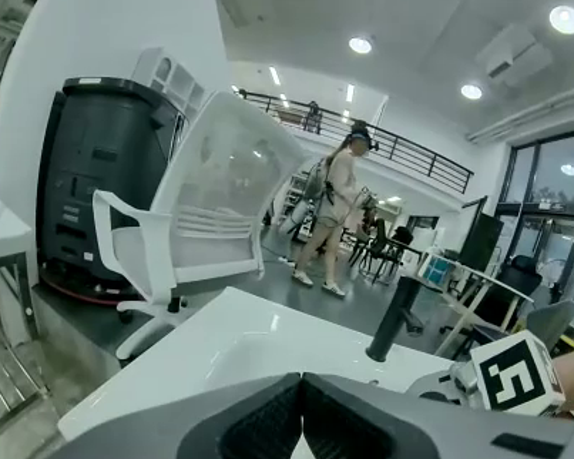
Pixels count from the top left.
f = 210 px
(1) At what distance from the camera does the surface at (183, 121) appear?
Solution: Estimated at 3.8 ft.
(2) Is the surface at (453, 235) in front of the surface at (308, 361), as seen from the camera?
Solution: no
(3) Report the depth value at the surface at (482, 288).
Solution: The camera is 3.5 ft from the surface at (482, 288).
